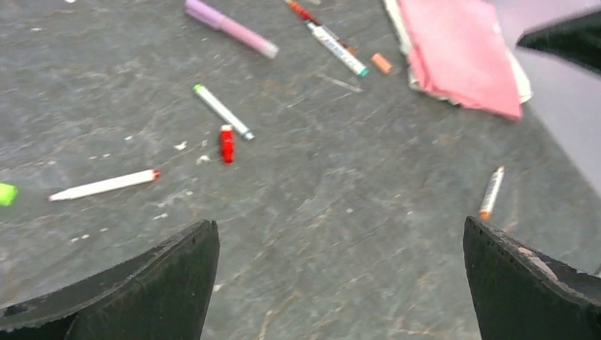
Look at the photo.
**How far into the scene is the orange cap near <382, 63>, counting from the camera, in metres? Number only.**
0.599

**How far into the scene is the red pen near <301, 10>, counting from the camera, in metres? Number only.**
0.593

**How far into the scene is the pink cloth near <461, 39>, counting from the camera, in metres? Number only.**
0.665

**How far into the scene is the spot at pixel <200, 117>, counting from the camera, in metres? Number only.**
0.447

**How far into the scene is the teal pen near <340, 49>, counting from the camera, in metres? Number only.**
0.577

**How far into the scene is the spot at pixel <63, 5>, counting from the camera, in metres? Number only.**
0.460

